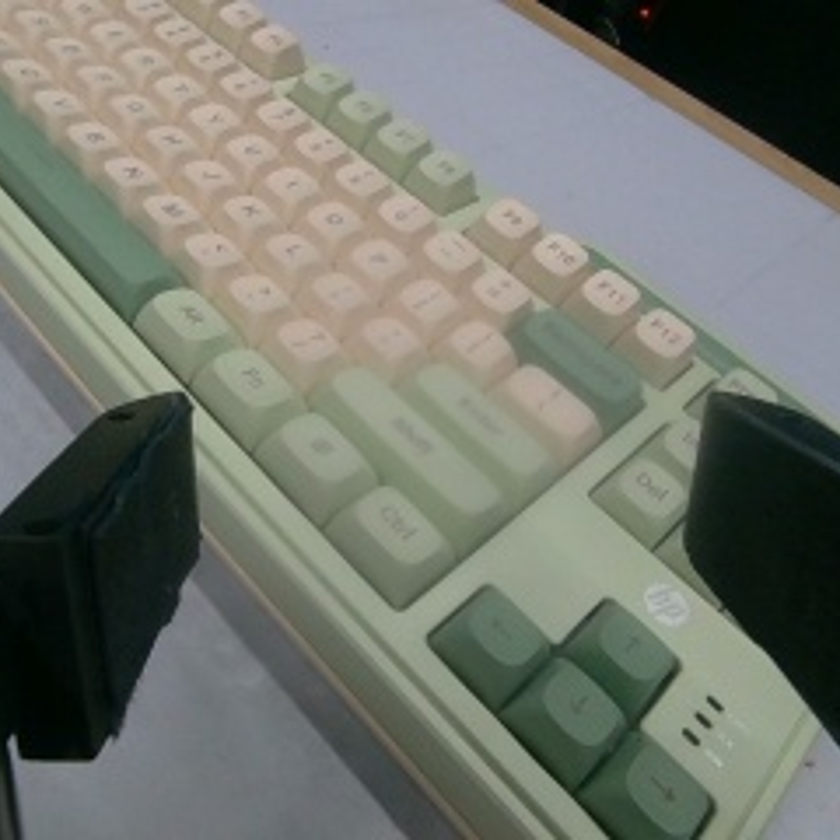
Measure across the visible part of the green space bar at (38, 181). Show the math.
Actual size ≈ 1.7 cm
Edges: (18, 201), (64, 158)
Size in the image = √((64 − 18)² + (201 − 158)²) = 63 px
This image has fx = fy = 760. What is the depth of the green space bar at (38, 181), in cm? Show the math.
Depth = focal length × actual size / size in the image = 760 × 1.7 / 63 = 20.5 cm
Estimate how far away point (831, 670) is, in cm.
7.7
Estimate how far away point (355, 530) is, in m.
0.15
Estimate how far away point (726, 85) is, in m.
1.63
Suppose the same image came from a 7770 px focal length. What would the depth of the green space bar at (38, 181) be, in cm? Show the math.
Depth = focal length × actual size / size in the image = 7770 × 1.7 / 63 = 209.7 cm
